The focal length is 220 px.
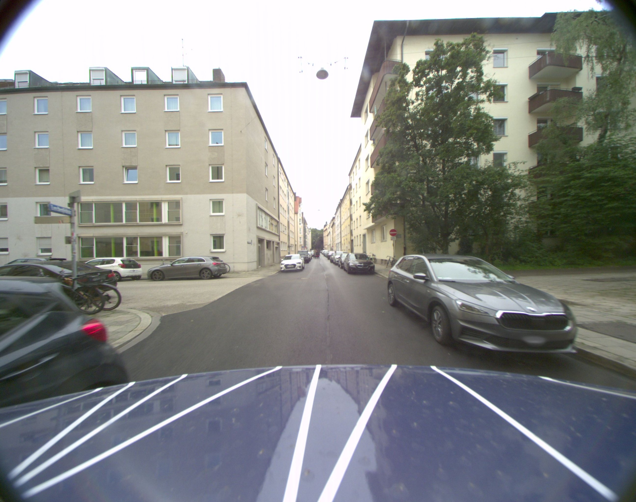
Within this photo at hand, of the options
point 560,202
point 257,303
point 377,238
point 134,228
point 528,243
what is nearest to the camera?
point 257,303

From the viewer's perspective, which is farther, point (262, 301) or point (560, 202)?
point (560, 202)

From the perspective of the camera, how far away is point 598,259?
13.6 metres

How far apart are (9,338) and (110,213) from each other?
2678cm

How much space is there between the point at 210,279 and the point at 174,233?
7.42 meters

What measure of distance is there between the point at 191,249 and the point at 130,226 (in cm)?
515

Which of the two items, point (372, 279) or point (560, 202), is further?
point (560, 202)

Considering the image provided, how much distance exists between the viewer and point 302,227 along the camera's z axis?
227ft

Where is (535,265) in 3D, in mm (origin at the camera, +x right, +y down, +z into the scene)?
(13034, 704, 13448)

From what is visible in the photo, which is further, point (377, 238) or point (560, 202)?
point (377, 238)

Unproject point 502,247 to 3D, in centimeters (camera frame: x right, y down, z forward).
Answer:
(1293, -40, 1575)

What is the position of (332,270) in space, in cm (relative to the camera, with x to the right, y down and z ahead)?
(116, 144, 1899)

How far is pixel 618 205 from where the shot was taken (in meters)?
11.5

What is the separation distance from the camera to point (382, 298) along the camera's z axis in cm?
798

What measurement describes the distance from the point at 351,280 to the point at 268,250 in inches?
601

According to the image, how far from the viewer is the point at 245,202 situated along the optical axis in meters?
17.4

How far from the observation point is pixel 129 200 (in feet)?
56.8

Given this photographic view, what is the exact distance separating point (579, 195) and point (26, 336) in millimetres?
20268

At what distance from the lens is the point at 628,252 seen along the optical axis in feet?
51.7

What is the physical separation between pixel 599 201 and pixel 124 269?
2680 cm

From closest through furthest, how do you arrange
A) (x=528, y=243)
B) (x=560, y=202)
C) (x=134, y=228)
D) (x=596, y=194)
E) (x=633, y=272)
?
(x=633, y=272), (x=596, y=194), (x=560, y=202), (x=528, y=243), (x=134, y=228)

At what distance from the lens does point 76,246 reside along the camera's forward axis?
17.6 meters

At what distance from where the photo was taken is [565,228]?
13520mm
